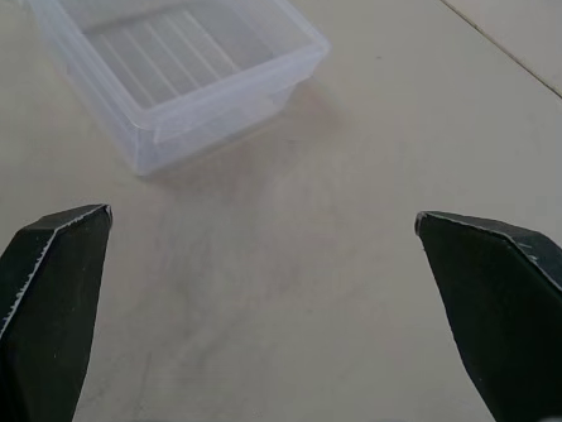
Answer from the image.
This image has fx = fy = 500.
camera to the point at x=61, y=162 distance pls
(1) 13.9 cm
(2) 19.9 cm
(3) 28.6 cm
2
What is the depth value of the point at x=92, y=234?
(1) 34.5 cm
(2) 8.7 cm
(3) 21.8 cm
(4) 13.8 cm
2
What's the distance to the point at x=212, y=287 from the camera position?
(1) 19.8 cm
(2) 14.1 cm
1
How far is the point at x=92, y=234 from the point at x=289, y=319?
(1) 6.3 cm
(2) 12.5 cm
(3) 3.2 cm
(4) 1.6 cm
2
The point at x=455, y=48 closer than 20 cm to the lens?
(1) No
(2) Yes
1
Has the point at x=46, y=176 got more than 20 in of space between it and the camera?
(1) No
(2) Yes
1
